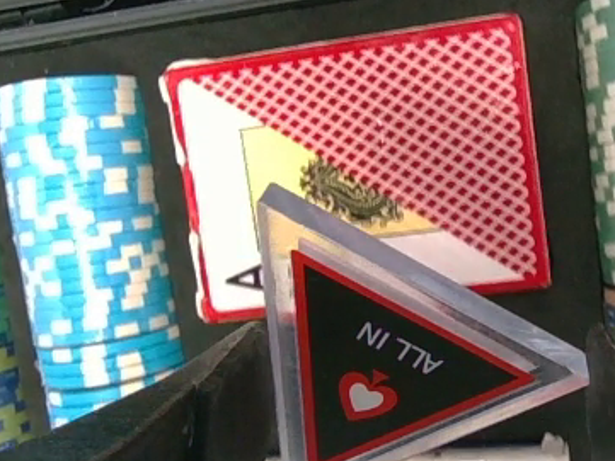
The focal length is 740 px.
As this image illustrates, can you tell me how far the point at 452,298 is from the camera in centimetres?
13.5

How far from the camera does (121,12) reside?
8.16 inches

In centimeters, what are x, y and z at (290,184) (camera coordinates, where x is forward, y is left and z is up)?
(18.8, 0.3, 1.1)

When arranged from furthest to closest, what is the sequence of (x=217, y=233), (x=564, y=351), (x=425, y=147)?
(x=217, y=233) → (x=425, y=147) → (x=564, y=351)

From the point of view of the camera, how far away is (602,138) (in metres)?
0.161

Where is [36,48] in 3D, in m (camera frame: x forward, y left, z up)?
(0.220, 0.070, 0.049)

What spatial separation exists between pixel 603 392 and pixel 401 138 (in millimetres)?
93

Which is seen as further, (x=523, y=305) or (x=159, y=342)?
(x=159, y=342)

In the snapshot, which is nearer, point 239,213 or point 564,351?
point 564,351

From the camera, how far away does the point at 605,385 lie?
4.03 inches

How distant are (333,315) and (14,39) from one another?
130 mm

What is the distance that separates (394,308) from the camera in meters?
0.137

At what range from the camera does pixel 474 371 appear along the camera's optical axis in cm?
13.5

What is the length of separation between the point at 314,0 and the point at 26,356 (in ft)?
0.427

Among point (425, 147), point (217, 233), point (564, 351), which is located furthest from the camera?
point (217, 233)

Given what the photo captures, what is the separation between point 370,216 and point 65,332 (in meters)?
0.084

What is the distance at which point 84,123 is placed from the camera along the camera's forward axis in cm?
20.1

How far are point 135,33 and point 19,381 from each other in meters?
0.105

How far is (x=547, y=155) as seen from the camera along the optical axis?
0.172 metres

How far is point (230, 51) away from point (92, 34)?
0.127ft

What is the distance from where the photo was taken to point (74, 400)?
0.206 metres

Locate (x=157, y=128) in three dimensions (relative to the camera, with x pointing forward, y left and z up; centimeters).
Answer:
(20.9, 3.8, 2.7)

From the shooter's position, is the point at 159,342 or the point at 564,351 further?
the point at 159,342
